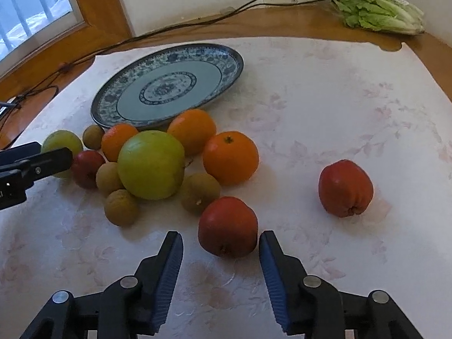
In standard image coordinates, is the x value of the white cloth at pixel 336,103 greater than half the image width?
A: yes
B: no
A
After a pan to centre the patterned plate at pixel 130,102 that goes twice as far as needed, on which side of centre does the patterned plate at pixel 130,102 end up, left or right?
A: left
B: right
B
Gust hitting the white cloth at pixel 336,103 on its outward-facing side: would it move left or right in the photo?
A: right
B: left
B
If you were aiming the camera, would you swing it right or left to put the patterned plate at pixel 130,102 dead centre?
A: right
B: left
B
